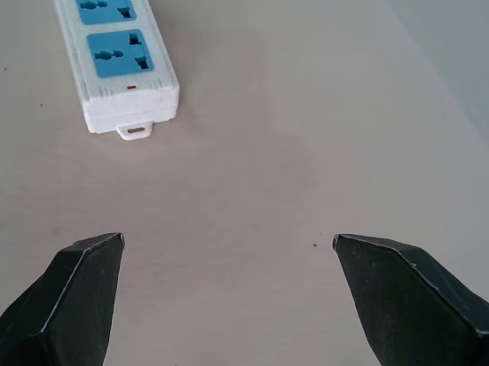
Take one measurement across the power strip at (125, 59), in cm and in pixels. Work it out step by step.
True span ~ 5.7 cm
Edges: (73, 73), (166, 49)
Span in pixels = sqrt((166 - 73)**2 + (73 - 49)**2) = 96 px
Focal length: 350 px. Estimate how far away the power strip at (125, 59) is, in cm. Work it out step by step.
Depth = focal length * true span / span in pixels = 350 * 5.7 / 96 = 20.8 cm
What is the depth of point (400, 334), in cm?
7.3
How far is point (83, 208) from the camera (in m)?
0.212
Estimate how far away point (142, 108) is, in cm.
21.1
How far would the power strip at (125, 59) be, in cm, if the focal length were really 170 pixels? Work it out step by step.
Depth = focal length * true span / span in pixels = 170 * 5.7 / 96 = 10.1 cm
